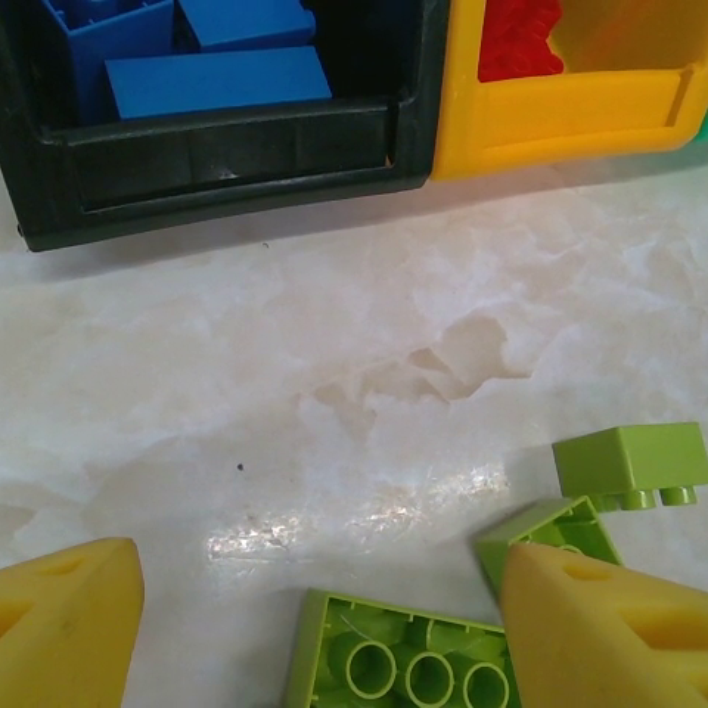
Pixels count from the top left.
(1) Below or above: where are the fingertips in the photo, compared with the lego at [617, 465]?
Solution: The fingertips appear below the lego at [617, 465] in the photo.
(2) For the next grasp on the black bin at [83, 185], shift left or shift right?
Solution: The answer is left.
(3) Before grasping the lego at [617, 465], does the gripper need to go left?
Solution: No.
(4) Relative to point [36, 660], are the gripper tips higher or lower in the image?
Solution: In the image, the gripper tips appear higher than point [36, 660].
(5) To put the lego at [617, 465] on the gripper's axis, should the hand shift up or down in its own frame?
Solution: In the tool frame, pointing straight at the lego at [617, 465] requires the gripper to move down.
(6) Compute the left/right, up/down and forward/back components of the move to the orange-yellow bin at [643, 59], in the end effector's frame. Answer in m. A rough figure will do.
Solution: The gripper should go 0.13 m to the right, 0.08 m up and 0.18 m forward.
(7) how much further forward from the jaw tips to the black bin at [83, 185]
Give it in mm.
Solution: It's 79 mm.
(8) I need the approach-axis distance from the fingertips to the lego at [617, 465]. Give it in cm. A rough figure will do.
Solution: About 7 cm along the axis.
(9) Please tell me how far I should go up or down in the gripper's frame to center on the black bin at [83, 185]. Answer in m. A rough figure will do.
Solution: The up/down offset of the black bin at [83, 185] from the tool axis, in the end effector's frame, is 0.05 m up.
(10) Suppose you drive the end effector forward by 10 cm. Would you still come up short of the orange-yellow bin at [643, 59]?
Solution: Yes.
